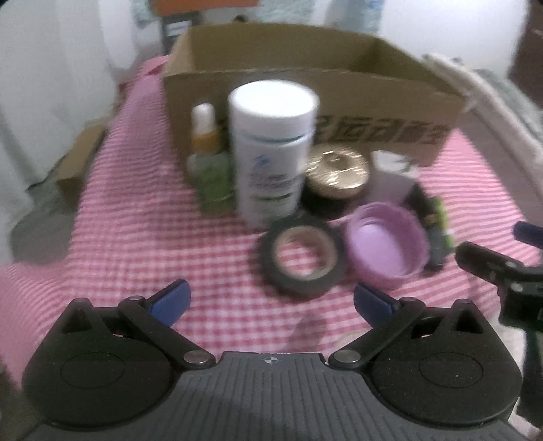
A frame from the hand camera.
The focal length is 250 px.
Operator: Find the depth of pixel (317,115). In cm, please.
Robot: 19 cm
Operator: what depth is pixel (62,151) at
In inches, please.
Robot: 35 in
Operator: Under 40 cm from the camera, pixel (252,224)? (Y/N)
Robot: Y
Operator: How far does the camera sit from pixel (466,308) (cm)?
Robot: 7 cm
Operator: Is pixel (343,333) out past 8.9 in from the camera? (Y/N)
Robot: N
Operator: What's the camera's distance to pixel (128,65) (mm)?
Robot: 1133 mm
